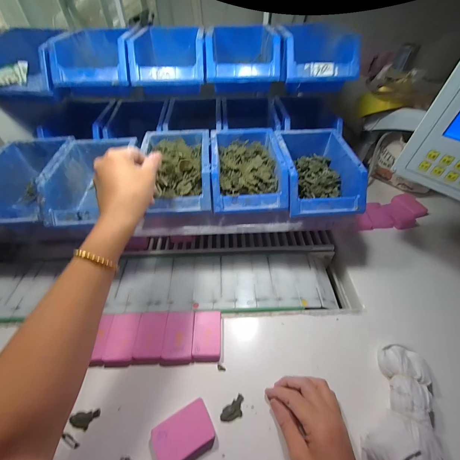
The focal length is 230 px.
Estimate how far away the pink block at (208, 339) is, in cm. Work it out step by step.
Edges: (206, 311), (206, 362)
Actual span ≈ 8.2 cm
Span in pixels = 362 − 311 = 51 px
Distance = focal length × actual span / span in pixels = 230 × 8.2 / 51 = 37.0 cm
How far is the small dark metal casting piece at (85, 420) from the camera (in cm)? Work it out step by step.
Edges: (69, 421), (100, 415)
Actual span ≈ 4.2 cm
Span in pixels = √((100 − 69)² + (421 − 415)²) = 32 px
Distance = focal length × actual span / span in pixels = 230 × 4.2 / 32 = 30.2 cm
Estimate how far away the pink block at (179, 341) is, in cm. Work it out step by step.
Edges: (178, 312), (175, 364)
Actual span ≈ 8.4 cm
Span in pixels = √((178 − 175)² + (364 − 312)²) = 52 px
Distance = focal length × actual span / span in pixels = 230 × 8.4 / 52 = 37.2 cm
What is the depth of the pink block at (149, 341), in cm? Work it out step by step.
Edges: (153, 312), (145, 363)
Actual span ≈ 8.3 cm
Span in pixels = √((153 − 145)² + (363 − 312)²) = 52 px
Distance = focal length × actual span / span in pixels = 230 × 8.3 / 52 = 36.7 cm
